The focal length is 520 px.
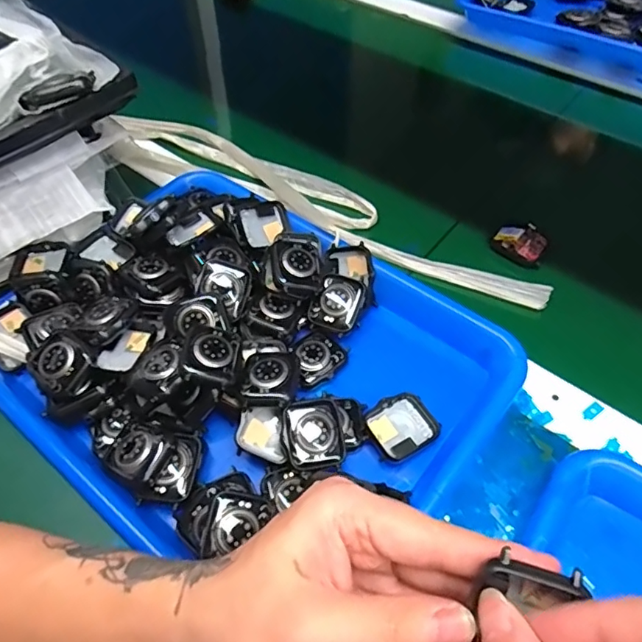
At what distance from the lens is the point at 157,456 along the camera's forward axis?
0.306m

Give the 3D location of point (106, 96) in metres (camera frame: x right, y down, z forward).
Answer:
(-0.155, -0.162, 0.378)

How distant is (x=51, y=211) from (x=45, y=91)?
8.1 cm

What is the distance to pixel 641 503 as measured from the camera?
29.8 cm

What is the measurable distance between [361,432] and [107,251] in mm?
252

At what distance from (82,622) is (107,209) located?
11.42 inches

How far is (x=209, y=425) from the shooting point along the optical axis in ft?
1.123

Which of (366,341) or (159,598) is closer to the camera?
(159,598)

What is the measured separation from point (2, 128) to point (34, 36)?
6.6 centimetres

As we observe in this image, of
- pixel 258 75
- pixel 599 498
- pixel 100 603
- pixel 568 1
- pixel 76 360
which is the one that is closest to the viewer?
pixel 100 603

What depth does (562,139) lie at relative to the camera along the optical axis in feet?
3.543

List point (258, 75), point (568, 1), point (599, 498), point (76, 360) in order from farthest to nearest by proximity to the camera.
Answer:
point (258, 75), point (568, 1), point (76, 360), point (599, 498)

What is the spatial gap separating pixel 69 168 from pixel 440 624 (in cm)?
36.9

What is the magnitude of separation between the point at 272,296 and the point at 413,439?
0.138 m

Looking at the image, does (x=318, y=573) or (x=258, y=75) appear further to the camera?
(x=258, y=75)

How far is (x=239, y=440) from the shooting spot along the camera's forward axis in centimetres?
32.4

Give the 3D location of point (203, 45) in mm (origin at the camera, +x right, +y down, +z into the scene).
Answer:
(-219, -514, 973)

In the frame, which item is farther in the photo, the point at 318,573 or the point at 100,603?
the point at 100,603

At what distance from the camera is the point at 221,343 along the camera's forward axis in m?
0.334

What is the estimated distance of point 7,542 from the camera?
0.253 metres

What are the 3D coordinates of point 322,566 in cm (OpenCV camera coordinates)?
(0.0, 9.4, 19.9)

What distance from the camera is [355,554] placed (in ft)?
0.677

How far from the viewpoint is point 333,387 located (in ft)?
1.191
